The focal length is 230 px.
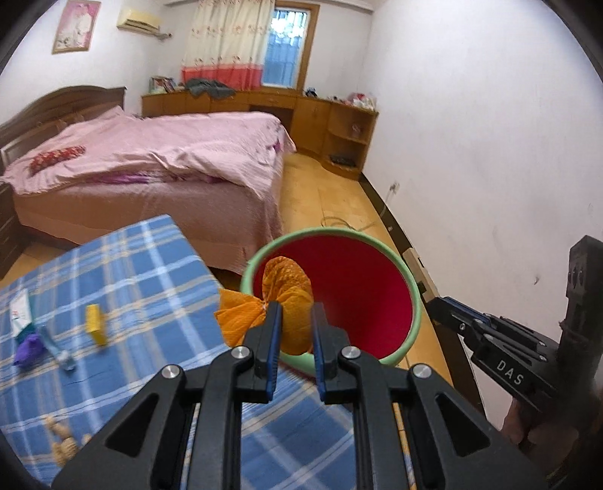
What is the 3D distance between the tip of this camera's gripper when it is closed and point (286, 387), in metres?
0.119

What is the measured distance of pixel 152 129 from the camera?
4.226 ft

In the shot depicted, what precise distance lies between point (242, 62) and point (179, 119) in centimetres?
157.9

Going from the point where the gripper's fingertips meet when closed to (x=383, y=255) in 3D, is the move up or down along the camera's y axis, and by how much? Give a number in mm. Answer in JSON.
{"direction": "up", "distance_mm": 24}

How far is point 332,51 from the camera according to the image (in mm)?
2340

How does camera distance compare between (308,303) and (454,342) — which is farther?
(454,342)

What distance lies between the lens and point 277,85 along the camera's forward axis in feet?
9.198

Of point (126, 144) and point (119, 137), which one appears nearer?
point (126, 144)

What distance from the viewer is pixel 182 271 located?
293 millimetres

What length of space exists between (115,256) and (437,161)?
4.754 ft

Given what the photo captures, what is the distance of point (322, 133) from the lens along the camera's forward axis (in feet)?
8.557

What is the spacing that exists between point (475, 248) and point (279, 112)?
2.791 metres

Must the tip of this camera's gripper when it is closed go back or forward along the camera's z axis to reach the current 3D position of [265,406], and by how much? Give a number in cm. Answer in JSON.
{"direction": "forward", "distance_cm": 4.6}

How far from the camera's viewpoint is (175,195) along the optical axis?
2.392 ft

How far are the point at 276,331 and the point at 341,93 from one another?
3501mm

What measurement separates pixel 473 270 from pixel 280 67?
347.4cm

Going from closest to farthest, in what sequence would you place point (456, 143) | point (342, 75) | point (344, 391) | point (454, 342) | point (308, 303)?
point (344, 391) < point (308, 303) < point (454, 342) < point (456, 143) < point (342, 75)

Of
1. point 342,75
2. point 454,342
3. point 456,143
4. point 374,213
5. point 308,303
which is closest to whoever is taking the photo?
point 308,303

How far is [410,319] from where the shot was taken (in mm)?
272

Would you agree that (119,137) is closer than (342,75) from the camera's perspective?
Yes

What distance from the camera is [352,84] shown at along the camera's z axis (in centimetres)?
260.8

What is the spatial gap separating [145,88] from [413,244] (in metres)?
3.904

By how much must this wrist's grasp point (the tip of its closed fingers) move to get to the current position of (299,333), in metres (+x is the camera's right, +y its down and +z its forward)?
(0.001, 0.007, -0.020)

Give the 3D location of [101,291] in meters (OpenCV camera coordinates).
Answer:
(-0.272, 0.058, 0.230)

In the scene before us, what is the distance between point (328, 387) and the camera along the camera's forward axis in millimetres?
65

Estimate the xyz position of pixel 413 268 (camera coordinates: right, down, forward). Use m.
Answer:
(0.105, 0.018, 0.193)

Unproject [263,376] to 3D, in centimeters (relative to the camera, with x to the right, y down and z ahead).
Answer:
(-1.2, 4.2, 6.7)
